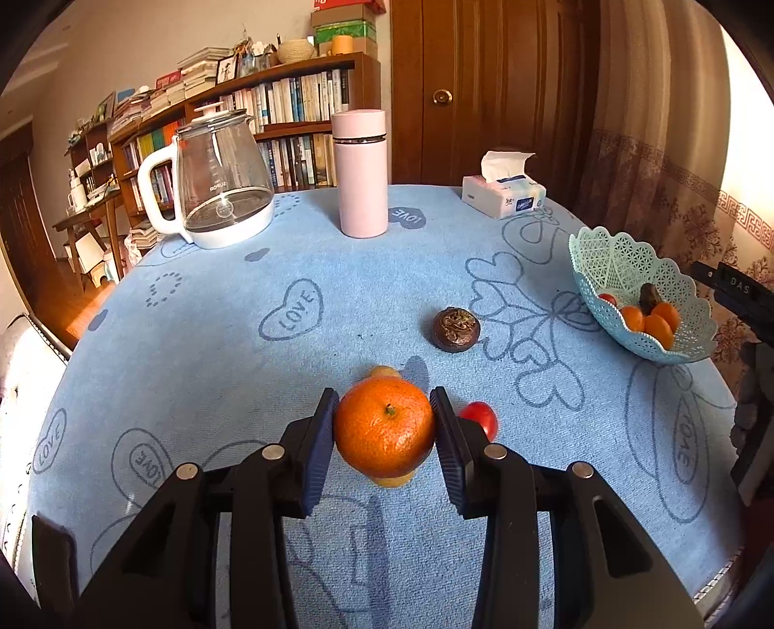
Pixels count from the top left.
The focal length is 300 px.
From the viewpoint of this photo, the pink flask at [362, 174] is 32 centimetres away.
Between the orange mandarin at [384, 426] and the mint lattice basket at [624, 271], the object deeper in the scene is the mint lattice basket.
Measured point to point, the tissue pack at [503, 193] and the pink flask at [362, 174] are 22 centimetres apart.
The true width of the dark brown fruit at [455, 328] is 4 centimetres.
